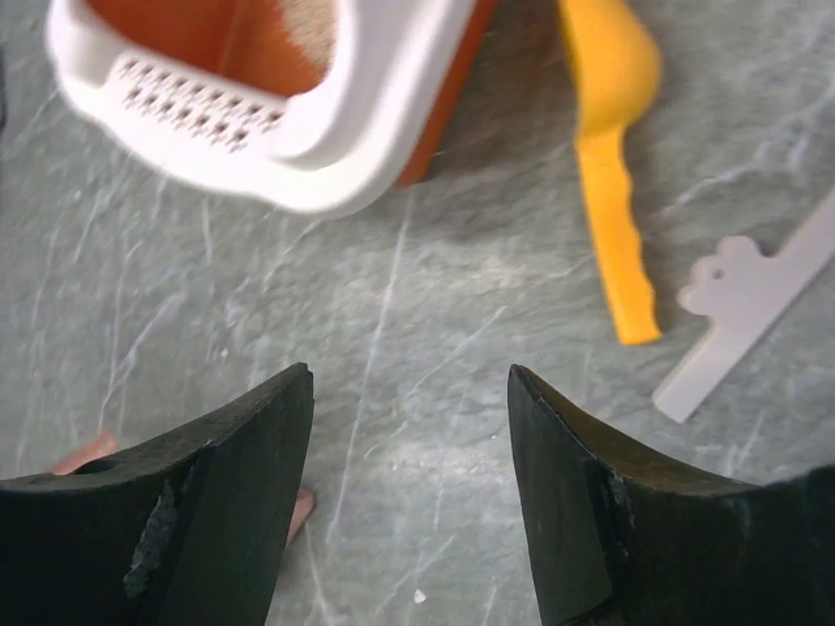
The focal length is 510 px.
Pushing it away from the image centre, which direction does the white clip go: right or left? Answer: right
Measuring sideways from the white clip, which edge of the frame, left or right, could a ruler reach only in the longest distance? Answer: left
